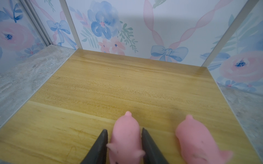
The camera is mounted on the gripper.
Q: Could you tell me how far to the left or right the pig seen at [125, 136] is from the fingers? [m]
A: 0.002 m right, more or less.
